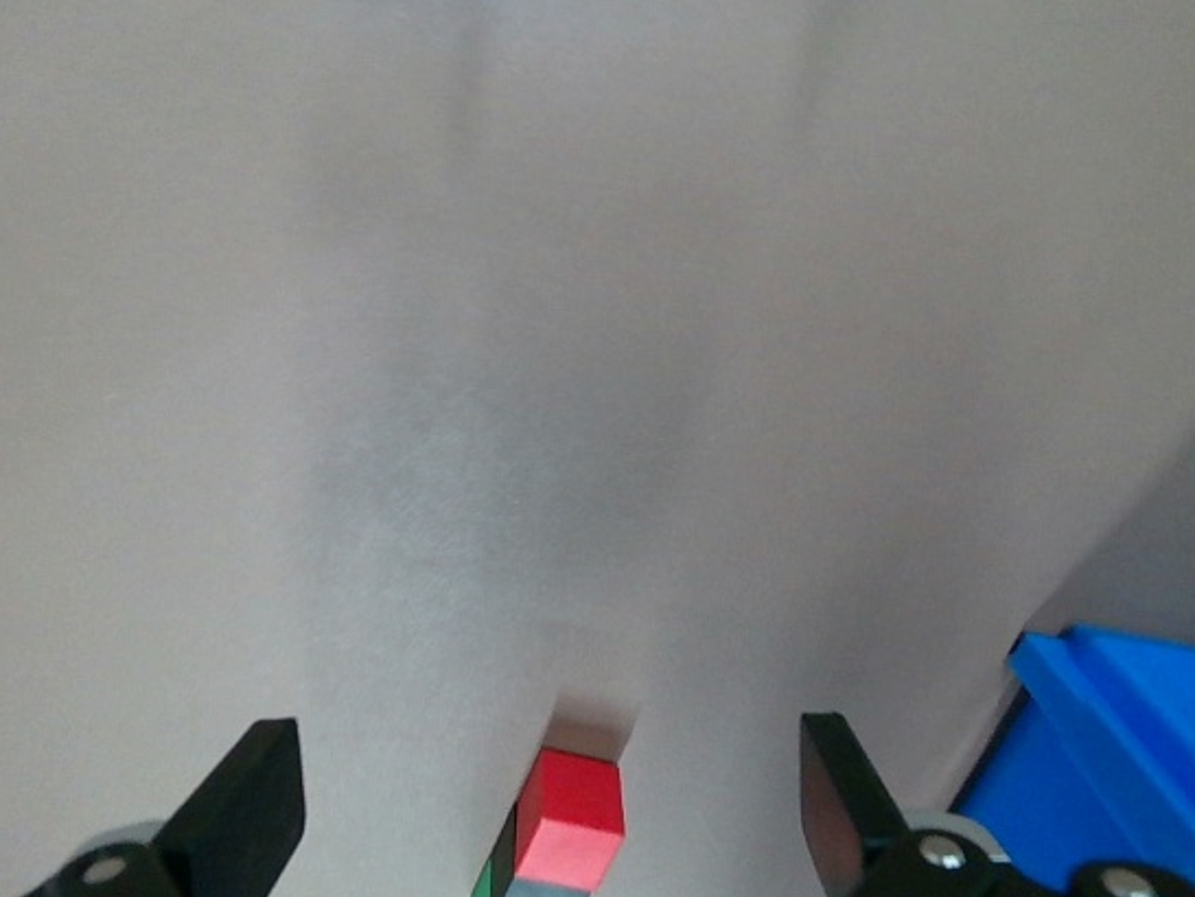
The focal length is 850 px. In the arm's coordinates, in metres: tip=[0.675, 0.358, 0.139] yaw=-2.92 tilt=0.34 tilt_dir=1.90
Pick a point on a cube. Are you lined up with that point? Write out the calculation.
Cube: at (570, 839)
Where the gripper would land: (553, 420)
Error right in the picture ≈ 0.000 m
Error up in the picture ≈ -0.160 m
Picture right, in the arm's axes = (cos(yaw), sin(yaw)) = (cos(-2.92), sin(-2.92)) = (-0.976, -0.220)
Picture up, in the arm's axes = (-sin(yaw), cos(yaw)) = (0.220, -0.976)
Move = error right × picture right + error up × picture up = 0.000 × (-0.976, -0.220) + (-0.160) × (0.220, -0.976) = (-0.035, 0.156) m
Goal = tip + move = (0.675, 0.358) + (-0.035, 0.156) = (0.640, 0.514) m
Distance to move = √((-0.035)² + 0.156²) = 0.160 m
Lined up (within 0.02 m)? 0.160 ≥ 0.02, so no
